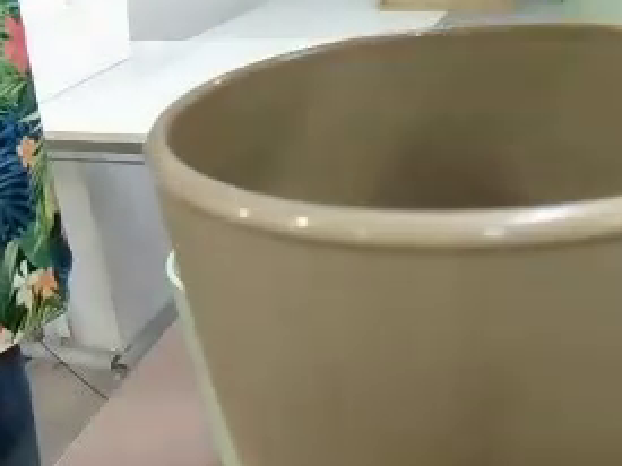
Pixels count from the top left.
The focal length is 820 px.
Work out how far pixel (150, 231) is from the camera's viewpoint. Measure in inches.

approx. 97.3 inches

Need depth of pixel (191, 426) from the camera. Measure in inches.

approx. 20.9 inches

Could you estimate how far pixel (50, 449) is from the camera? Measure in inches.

approx. 77.4 inches

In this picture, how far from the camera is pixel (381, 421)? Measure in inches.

approx. 2.9 inches

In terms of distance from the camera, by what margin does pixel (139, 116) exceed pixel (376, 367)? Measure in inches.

approx. 45.6 inches

